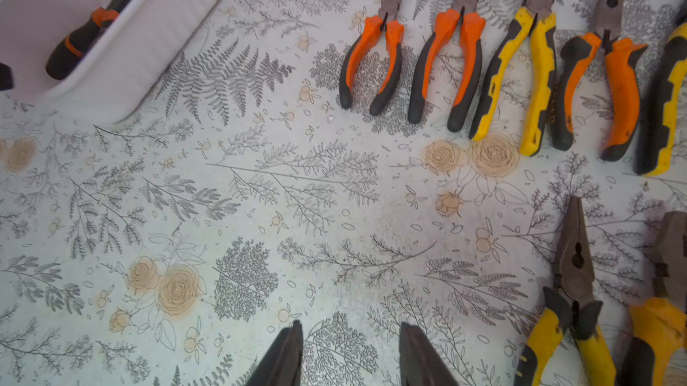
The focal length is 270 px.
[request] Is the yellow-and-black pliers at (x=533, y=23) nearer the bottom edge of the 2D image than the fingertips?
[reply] No.
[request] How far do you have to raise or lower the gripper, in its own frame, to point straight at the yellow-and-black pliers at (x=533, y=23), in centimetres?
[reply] Up by 10.7 centimetres.
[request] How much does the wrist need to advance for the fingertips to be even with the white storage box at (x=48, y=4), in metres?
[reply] ~0.270 metres.
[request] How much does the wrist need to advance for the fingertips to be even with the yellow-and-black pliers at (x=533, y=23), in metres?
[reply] ~0.210 metres.
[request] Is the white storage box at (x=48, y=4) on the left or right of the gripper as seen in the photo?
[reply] Left.
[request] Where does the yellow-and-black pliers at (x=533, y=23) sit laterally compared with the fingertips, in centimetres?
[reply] Right by 16.2 centimetres.
